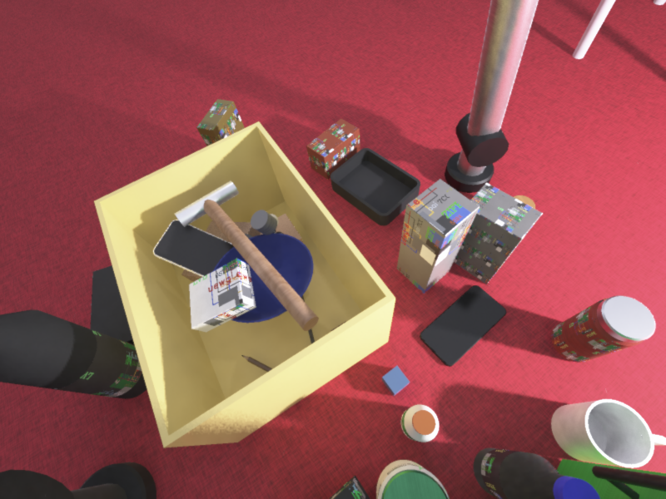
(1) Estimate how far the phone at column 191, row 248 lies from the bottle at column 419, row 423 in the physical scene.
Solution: ~44.6 centimeters.
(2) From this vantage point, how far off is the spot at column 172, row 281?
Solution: ~65.3 centimeters.
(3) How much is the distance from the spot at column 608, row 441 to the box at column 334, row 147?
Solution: ~69.7 centimeters.
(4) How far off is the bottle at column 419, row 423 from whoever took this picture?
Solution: ~43.7 centimeters.
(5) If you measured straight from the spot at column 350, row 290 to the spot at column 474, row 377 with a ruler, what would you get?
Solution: ~25.4 centimeters.
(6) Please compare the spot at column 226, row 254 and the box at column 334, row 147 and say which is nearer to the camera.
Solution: The spot at column 226, row 254.
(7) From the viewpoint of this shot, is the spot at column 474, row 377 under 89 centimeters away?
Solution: Yes.
